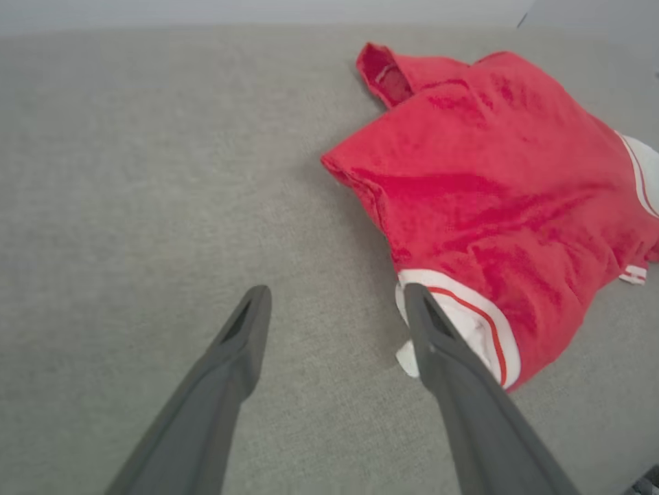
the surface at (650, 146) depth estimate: 37.5 cm.
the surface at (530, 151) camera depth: 26.1 cm.
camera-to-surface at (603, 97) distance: 38.7 cm.
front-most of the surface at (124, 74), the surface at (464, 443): The surface at (464, 443).
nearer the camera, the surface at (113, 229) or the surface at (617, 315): The surface at (113, 229).
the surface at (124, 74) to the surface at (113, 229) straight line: 13.1 cm.
